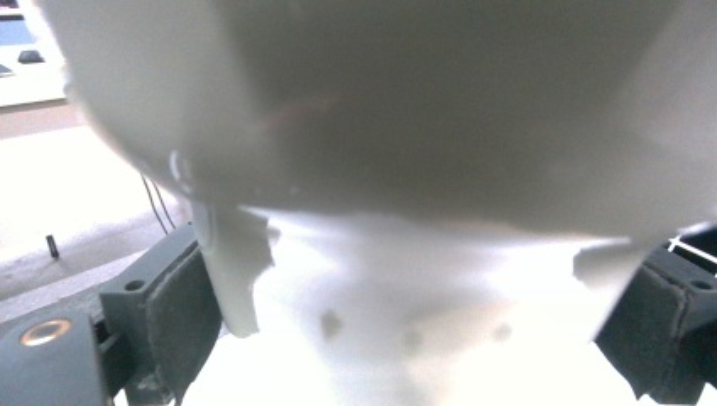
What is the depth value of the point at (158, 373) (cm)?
It's 6.8 cm away.
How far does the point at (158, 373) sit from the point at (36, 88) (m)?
Close to 1.480 m.
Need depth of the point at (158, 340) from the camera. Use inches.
The camera is 2.6 in from the point at (158, 340).
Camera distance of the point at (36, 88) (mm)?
I'd say 1126 mm.
